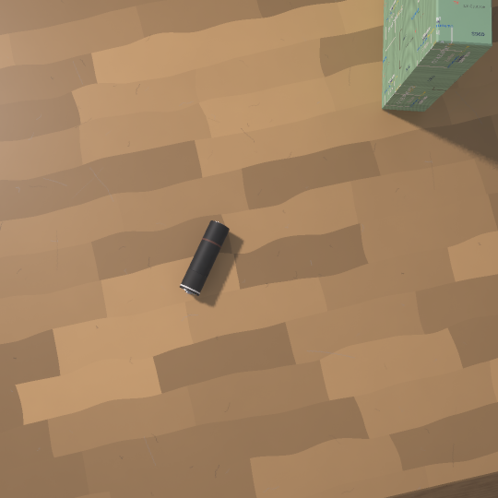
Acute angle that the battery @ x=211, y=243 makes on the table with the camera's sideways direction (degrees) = 66
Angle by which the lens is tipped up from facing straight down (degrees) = 9
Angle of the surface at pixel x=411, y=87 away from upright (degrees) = 0
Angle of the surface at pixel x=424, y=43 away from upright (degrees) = 0
